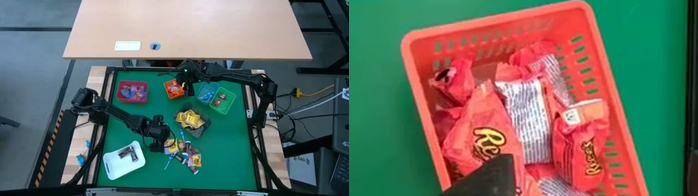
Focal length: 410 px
Query: Work out how far the spot at pixel (678, 121) is from the orange bin @ (617, 165). (in inches) Leave out the unit.
Result: 4.0
Query: Which is the far one, the spot at pixel (659, 161) or the orange bin @ (617, 165)?
Result: spot at pixel (659, 161)
Query: Does the spot at pixel (564, 135) fall at a range of less than 18 in from the camera? Answer yes or no.
Result: Yes.
Query: How much extra distance from the camera does the spot at pixel (678, 121) have compared with the spot at pixel (425, 181), in inches? Leave out the unit.
Result: 2.5
Query: Which is more close to camera, the spot at pixel (646, 5) or the spot at pixel (525, 146)?
Result: spot at pixel (525, 146)
Query: What distance is the spot at pixel (423, 178) from the camera at, in inches? Leave out the unit.
Result: 10.2
Query: What is the Euclidean distance between the spot at pixel (525, 146) and the spot at pixel (646, 5), in inches? Leave out the unit.
Result: 6.8
